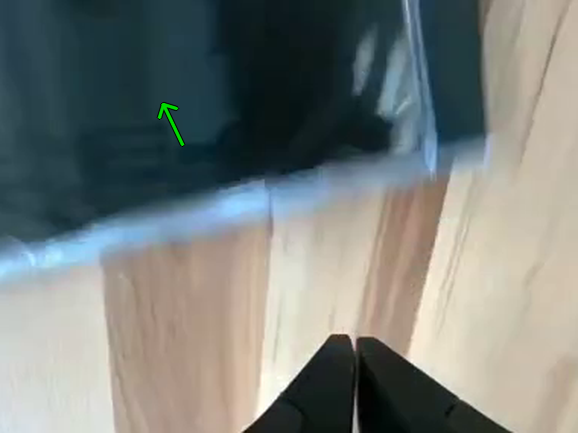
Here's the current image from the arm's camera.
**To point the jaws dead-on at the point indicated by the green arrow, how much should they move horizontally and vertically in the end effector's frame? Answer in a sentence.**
Go 44 mm to the left and 54 mm up.

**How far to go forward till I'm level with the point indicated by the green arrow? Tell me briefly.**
About 19 mm, forward only.

